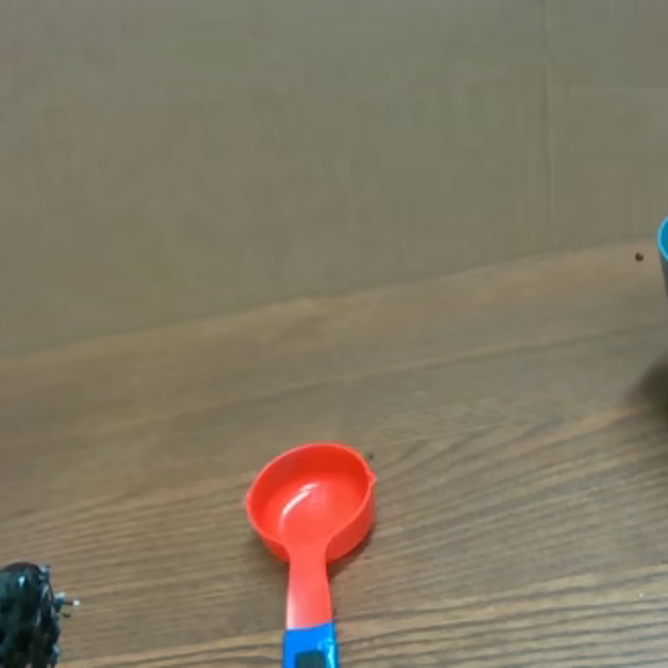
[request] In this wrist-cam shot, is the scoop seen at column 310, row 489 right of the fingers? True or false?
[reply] False
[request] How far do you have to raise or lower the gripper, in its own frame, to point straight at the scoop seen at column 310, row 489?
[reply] You'd move 14.3 cm down.
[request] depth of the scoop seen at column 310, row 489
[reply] The depth is 35.5 cm.
